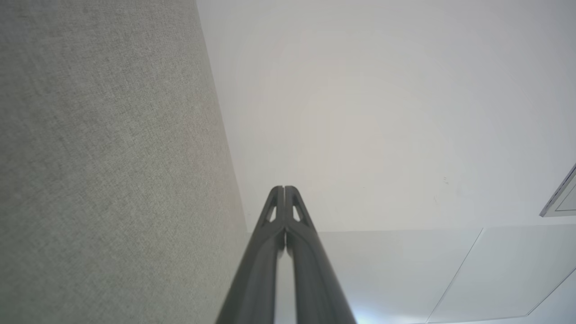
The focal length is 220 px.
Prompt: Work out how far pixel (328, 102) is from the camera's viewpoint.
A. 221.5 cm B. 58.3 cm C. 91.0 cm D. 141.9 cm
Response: B

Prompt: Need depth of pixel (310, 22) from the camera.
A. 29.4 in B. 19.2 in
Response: B

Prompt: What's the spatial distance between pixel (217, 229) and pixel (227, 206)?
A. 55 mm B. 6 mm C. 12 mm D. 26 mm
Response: A

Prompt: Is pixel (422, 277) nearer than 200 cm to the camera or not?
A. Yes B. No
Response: A

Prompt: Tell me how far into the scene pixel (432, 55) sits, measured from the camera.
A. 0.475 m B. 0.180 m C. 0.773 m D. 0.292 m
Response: A

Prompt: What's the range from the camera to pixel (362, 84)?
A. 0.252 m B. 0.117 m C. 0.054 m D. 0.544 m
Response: D

